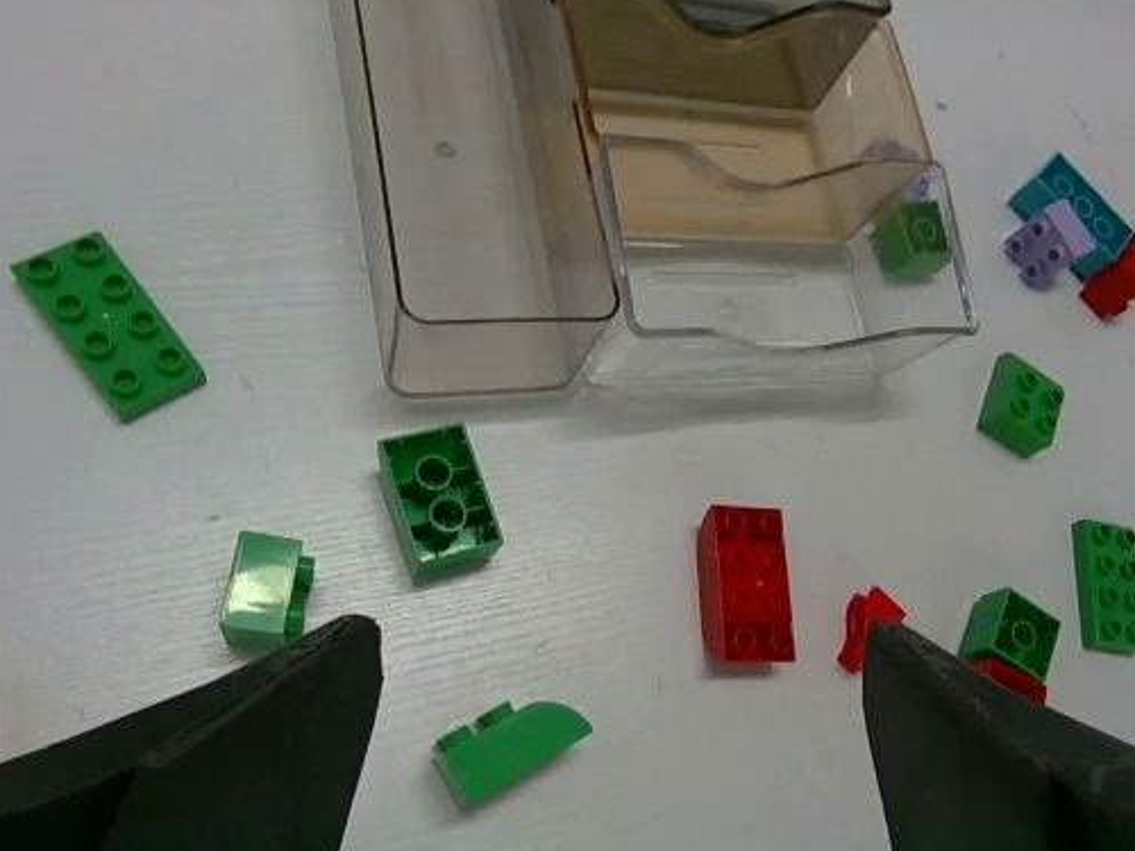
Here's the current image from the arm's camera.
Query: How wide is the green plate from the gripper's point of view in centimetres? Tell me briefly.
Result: Around 3.3cm, I'd say.
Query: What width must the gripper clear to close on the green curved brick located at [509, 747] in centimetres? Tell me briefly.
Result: Somewhere near 2.5cm.
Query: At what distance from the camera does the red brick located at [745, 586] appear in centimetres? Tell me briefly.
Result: Roughly 35.2cm from the viewpoint.
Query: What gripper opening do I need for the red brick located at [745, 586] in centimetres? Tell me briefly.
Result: Probably around 3.6cm.
